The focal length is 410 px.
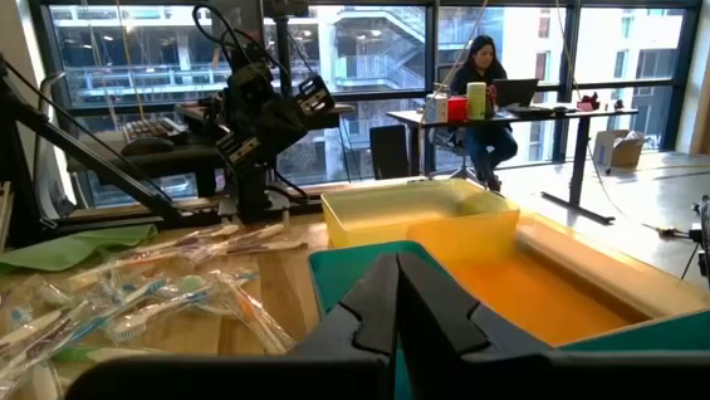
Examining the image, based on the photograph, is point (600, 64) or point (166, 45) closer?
point (166, 45)

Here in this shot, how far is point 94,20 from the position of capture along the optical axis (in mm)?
3295

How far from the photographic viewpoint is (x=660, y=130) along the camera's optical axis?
15.201ft

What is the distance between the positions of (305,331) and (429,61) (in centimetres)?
376.7

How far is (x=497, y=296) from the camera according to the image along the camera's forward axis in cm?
46.5

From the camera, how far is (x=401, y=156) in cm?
376.7

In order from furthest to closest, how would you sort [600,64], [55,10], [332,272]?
[600,64] > [55,10] > [332,272]

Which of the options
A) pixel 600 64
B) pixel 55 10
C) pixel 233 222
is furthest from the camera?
pixel 600 64

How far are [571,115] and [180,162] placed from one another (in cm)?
247.1

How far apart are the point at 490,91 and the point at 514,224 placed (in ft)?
7.21

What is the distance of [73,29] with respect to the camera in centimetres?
328.1

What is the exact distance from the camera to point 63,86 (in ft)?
11.08

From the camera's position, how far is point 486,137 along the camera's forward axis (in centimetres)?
338.0

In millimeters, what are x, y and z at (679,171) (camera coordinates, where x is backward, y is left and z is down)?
(-3984, -3257, -283)

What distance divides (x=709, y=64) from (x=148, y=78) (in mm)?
5564

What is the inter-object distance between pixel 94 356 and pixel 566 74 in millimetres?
4675

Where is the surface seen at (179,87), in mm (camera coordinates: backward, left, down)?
(-3532, 1523, -975)

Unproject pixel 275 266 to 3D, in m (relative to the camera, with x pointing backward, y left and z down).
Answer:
(-0.561, 0.108, 0.090)

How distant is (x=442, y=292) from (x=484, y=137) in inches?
138.53

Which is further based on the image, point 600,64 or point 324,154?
point 600,64

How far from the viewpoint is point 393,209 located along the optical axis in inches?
27.53

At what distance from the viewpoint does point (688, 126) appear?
4542 mm

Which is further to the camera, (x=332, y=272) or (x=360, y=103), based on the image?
(x=360, y=103)
